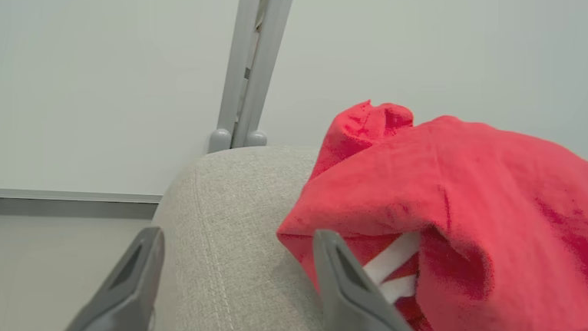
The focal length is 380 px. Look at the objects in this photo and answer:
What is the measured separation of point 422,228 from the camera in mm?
172

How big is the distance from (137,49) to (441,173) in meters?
0.570

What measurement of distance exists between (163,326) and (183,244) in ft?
0.244

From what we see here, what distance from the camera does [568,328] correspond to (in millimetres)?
145

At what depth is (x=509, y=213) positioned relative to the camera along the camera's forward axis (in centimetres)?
16.6

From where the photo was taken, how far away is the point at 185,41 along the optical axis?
0.640 m

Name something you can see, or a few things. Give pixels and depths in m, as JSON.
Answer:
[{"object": "clothing", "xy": [502, 272], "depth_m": 0.146}]

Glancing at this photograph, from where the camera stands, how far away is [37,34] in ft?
1.832

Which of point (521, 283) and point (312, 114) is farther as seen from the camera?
point (312, 114)

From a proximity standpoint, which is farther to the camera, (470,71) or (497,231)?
(470,71)

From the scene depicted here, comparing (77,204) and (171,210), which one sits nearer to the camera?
(171,210)

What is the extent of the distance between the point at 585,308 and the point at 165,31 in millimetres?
626

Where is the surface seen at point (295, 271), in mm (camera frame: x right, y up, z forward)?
(2, -76, 271)

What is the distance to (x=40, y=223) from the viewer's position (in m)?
0.713

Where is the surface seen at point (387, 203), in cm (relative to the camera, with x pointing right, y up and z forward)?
(4.2, -1.8, 18.3)

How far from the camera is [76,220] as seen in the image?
75.3 cm

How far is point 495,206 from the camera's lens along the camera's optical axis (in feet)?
0.544

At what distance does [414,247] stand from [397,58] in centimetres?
64.0
